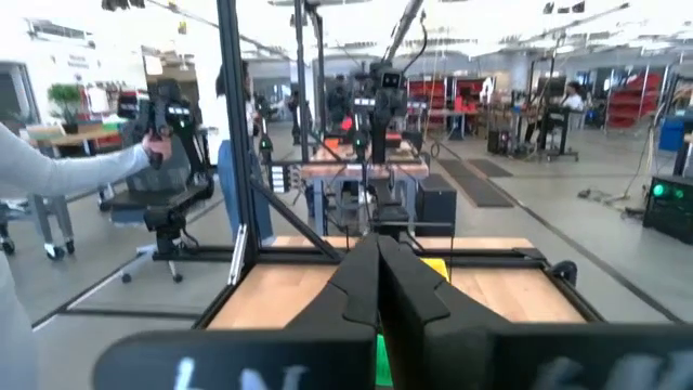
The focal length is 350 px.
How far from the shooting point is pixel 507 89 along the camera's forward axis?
16.683 ft

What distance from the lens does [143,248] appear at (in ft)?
8.693

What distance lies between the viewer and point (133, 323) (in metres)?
1.948

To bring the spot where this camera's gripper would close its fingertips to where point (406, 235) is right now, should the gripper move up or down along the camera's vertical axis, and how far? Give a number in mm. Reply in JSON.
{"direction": "down", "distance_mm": 98}

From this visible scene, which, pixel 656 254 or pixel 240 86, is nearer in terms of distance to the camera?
pixel 240 86

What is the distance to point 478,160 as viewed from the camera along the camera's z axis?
201.09 inches

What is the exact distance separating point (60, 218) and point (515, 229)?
3.777 meters

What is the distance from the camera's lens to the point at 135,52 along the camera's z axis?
4.732 m

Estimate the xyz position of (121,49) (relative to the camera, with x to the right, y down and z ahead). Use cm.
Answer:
(-304.4, -192.0, 467.2)

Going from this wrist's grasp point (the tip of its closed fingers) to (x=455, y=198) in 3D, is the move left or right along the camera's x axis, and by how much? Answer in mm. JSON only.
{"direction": "right", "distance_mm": 757}

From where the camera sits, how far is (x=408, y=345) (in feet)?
0.242

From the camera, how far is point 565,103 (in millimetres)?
4945

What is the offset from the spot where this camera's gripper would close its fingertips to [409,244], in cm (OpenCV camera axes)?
(15.5, 12.0, 80.1)

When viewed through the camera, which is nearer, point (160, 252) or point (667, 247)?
point (160, 252)

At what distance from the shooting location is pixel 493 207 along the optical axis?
3396 millimetres

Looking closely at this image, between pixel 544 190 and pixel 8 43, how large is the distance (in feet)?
21.348

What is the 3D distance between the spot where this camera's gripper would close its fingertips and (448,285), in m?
0.040

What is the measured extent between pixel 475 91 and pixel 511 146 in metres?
1.027

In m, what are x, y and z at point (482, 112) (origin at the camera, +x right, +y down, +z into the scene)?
(2.049, -1.191, 5.239)

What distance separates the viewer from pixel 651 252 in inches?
97.66

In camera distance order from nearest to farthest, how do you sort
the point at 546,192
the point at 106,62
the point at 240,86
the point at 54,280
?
the point at 240,86 → the point at 54,280 → the point at 546,192 → the point at 106,62

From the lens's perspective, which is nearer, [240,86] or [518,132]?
[240,86]

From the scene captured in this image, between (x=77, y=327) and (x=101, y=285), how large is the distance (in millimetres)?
470

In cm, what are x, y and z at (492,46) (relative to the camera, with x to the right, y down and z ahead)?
(201.4, -200.4, 478.5)

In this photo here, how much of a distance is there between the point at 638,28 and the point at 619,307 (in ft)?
14.778

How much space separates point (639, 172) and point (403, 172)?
3909mm

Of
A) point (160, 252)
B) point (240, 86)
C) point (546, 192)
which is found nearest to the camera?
point (240, 86)
